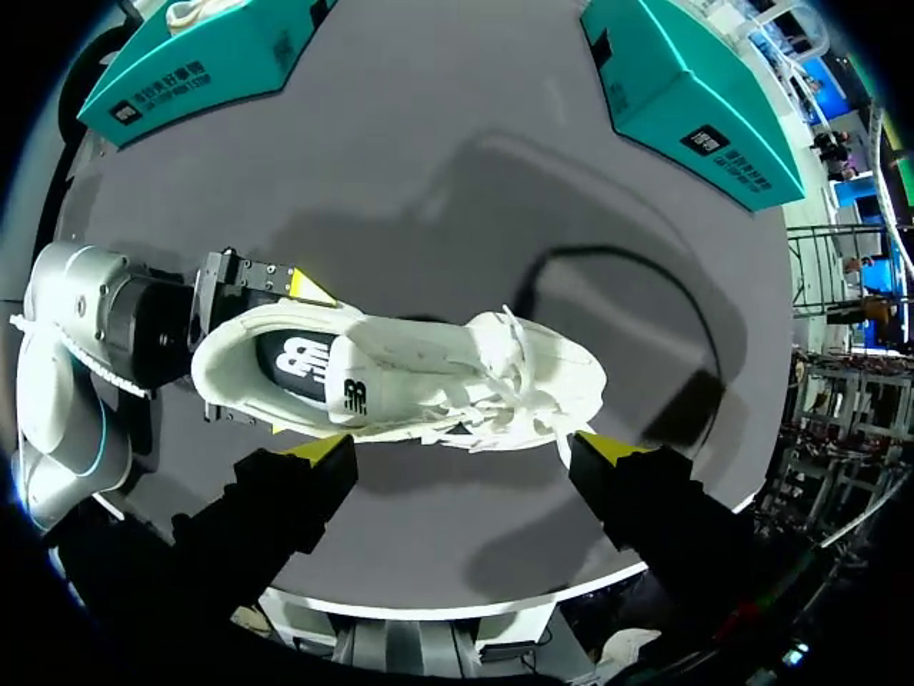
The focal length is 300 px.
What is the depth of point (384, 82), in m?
0.237
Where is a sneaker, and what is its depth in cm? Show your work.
Position in the image: (413, 375)
Opposite edges: (395, 441), (401, 318)
Span in the image = sqrt((401 - 395)^2 + (441 - 318)^2) = 123 px
Physical span ≈ 7.0 cm
Depth = focal length * physical span / span in the image = 300 * 7.0 / 123 = 17.1 cm
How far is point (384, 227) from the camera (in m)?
0.244
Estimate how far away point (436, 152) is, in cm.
24.9
